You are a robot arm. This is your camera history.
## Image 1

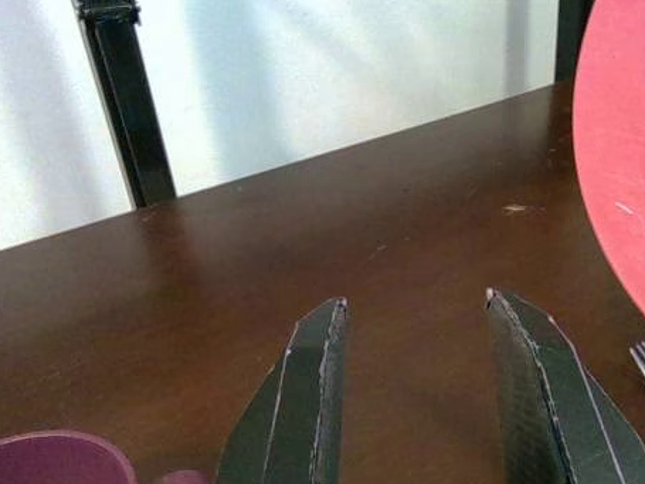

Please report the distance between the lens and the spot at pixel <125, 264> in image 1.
47.3 cm

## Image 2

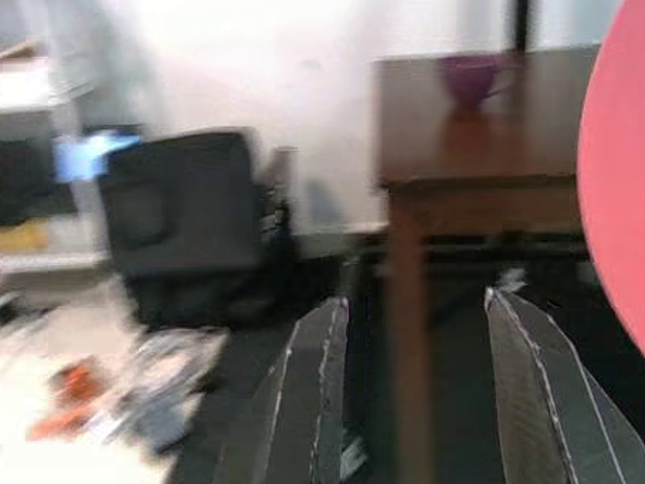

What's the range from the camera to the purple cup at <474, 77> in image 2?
78.6 cm

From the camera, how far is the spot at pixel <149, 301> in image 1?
42.3 cm

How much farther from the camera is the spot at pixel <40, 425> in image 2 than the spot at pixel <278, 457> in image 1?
105.5 cm

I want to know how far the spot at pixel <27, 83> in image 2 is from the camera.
123.7 cm

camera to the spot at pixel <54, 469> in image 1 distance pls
22.9 cm

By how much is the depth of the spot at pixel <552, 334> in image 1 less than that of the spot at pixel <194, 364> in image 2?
113.0 cm

